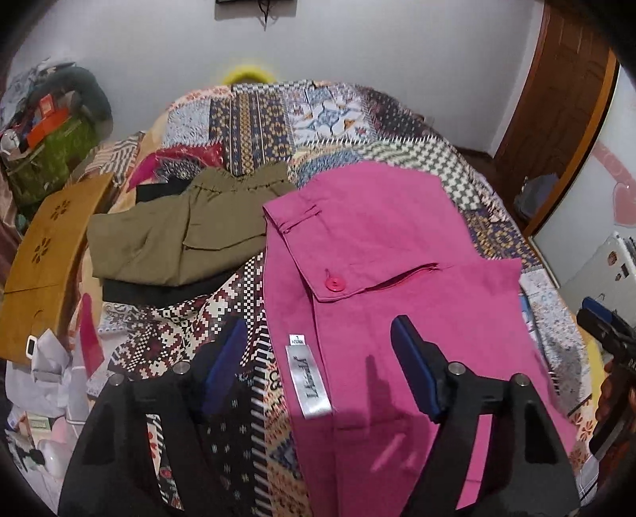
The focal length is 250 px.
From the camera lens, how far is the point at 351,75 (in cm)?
114.4

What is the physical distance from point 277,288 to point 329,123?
42.7 centimetres

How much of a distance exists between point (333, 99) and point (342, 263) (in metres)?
0.53

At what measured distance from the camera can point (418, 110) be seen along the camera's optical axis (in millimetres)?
1406

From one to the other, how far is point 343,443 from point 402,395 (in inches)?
2.02

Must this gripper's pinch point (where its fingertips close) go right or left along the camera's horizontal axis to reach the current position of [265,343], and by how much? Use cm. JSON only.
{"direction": "left", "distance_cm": 4.7}

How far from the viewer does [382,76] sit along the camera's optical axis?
1166 millimetres

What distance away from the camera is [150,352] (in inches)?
8.92

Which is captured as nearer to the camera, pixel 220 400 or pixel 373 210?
pixel 220 400

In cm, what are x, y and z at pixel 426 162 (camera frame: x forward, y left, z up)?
(45.9, -22.8, 20.0)

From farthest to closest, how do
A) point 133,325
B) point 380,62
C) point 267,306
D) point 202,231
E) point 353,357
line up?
point 380,62 → point 202,231 → point 133,325 → point 267,306 → point 353,357

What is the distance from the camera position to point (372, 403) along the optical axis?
0.13 meters

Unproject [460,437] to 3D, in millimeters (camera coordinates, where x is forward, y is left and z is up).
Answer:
(44, -38, -49)

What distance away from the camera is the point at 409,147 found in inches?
18.83

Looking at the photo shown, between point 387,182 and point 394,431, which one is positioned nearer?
point 394,431

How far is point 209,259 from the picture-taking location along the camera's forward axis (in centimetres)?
27.9

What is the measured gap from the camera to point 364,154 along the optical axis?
38.0cm

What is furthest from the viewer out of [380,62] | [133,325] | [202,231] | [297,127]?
[380,62]

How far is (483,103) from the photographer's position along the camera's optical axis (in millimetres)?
1366

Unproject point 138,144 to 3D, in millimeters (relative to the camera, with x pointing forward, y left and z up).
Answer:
(591, 615, 378)

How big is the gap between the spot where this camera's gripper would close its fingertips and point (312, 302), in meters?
0.07

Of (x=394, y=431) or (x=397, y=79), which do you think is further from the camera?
(x=397, y=79)

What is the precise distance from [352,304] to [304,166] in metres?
0.29

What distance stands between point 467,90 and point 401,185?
1808 mm

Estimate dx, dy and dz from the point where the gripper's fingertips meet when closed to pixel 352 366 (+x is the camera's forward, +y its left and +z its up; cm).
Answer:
(2.5, -2.3, -4.1)

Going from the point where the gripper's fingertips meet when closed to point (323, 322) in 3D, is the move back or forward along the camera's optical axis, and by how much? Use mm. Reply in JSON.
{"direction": "forward", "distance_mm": 52}

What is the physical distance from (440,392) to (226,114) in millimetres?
627
